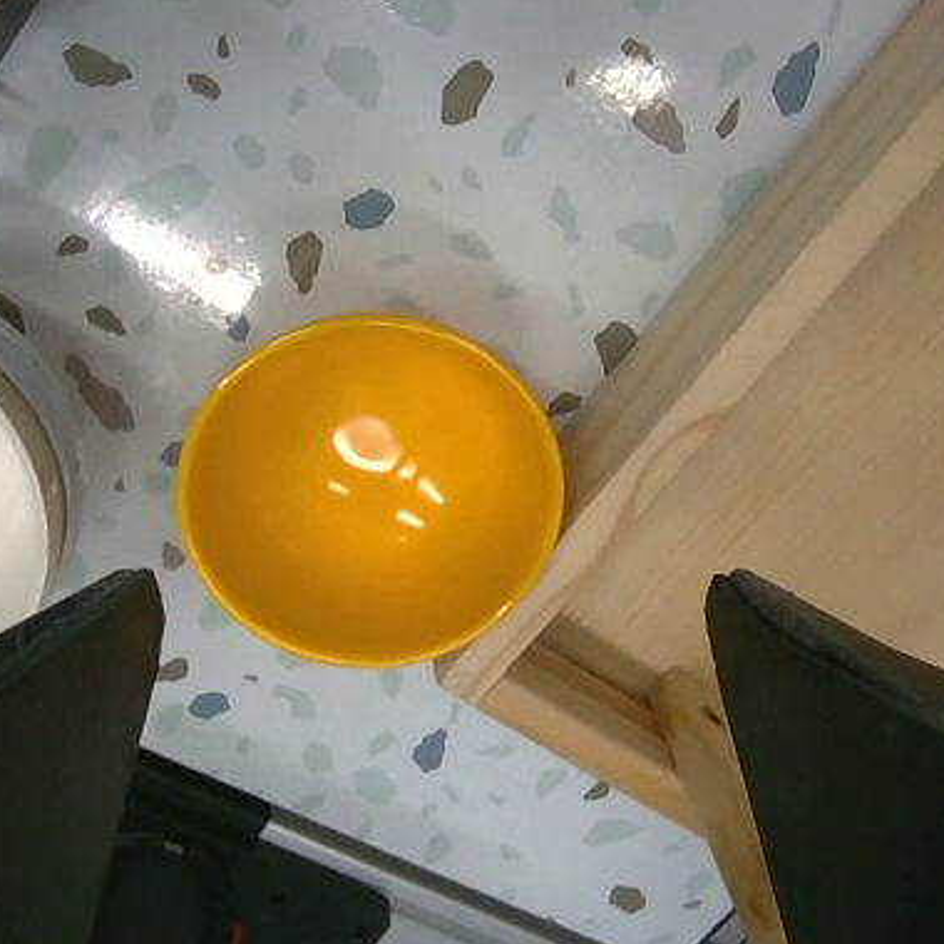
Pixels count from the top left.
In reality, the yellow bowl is 110 mm wide.
